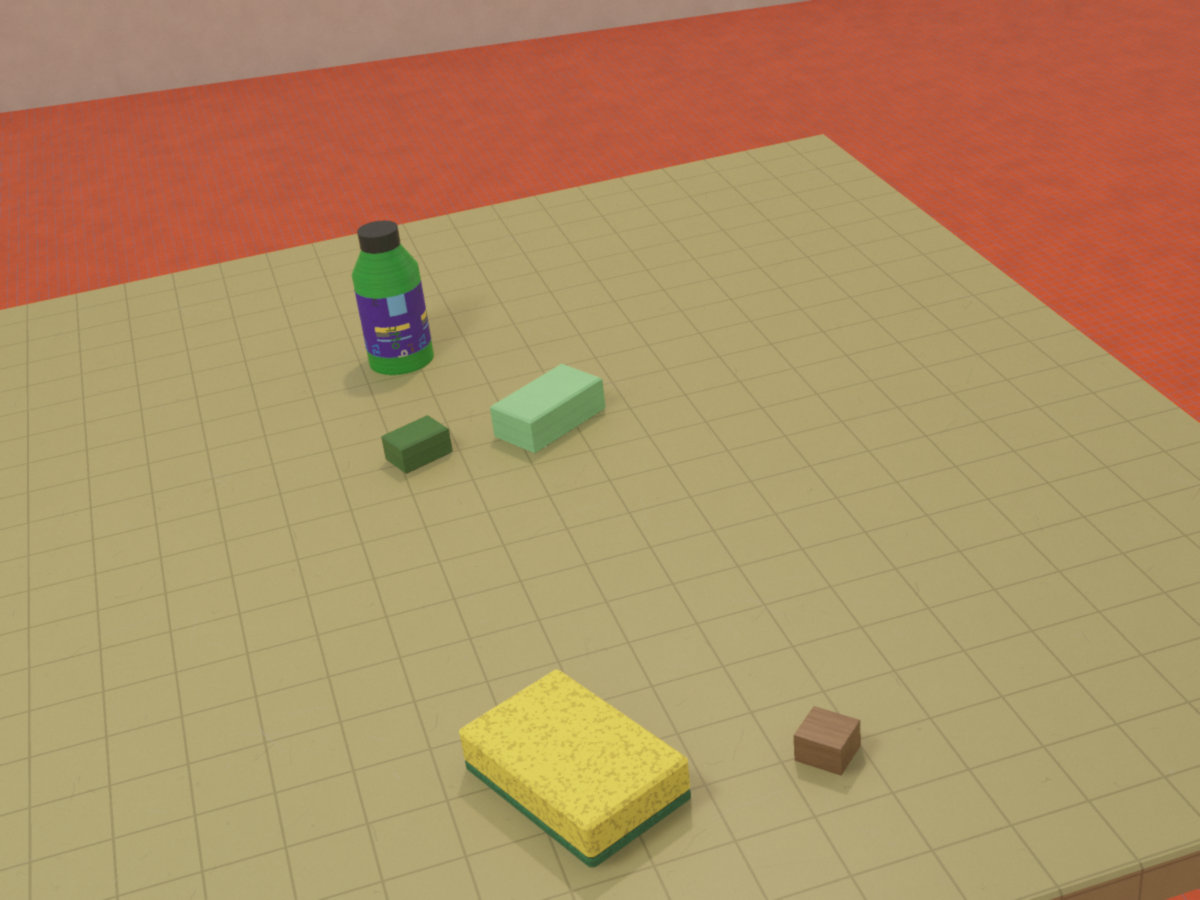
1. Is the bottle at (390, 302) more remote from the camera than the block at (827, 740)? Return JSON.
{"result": true}
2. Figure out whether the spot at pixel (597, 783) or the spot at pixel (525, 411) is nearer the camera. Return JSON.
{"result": "spot at pixel (597, 783)"}
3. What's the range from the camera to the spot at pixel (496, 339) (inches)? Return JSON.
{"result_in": 48.9}
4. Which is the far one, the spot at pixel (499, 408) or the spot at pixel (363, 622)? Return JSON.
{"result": "spot at pixel (499, 408)"}
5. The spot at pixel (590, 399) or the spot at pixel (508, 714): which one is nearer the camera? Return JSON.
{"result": "spot at pixel (508, 714)"}
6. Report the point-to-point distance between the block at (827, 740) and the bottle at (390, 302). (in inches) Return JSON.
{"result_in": 20.7}
